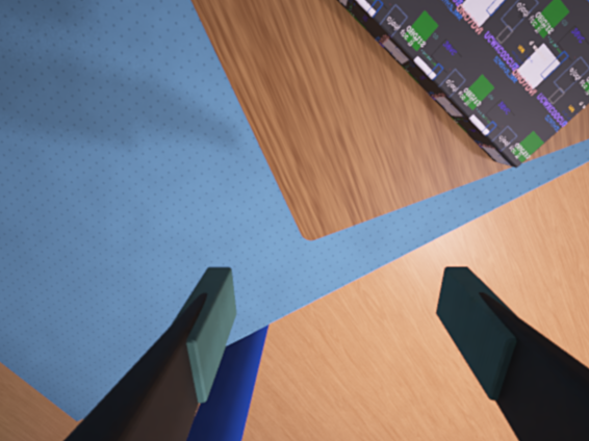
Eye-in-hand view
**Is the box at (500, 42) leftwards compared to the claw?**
No

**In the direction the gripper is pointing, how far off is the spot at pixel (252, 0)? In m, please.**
0.171

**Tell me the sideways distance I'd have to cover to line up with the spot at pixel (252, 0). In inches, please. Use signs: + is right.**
-2.0

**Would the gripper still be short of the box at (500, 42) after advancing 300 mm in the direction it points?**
No

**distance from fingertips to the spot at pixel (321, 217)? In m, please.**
0.173

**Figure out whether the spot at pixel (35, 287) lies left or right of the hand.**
left

